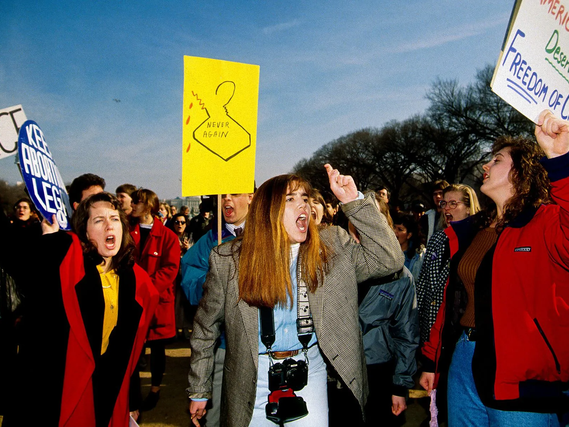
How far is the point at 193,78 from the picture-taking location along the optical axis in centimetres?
321

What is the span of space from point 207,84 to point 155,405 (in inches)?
132

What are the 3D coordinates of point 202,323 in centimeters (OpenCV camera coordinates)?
(-48, 64, 234)

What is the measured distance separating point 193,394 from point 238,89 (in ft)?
7.73

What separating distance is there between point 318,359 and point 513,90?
1.76 meters

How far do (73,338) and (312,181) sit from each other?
4423 cm

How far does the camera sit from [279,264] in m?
2.21

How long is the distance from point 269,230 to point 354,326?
72 cm

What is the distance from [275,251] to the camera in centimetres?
222

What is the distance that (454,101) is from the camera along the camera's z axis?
31.5 meters

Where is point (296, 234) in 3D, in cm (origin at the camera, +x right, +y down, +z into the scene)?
(7, 12, 228)

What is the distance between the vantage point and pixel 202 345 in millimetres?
2322

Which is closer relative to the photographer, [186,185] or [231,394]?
[231,394]

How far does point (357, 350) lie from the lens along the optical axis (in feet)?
7.27

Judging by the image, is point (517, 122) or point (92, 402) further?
point (517, 122)

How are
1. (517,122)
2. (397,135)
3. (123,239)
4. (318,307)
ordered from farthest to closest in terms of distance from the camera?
(397,135) > (517,122) > (123,239) > (318,307)

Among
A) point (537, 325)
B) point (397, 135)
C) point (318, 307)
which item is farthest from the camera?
point (397, 135)

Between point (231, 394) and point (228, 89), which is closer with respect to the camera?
point (231, 394)

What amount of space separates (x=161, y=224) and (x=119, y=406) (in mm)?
2359

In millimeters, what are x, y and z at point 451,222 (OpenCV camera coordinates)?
(1007, 53, 2411)

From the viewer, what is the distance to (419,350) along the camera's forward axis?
9.09ft

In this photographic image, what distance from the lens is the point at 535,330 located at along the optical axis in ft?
5.92

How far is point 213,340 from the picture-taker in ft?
7.72
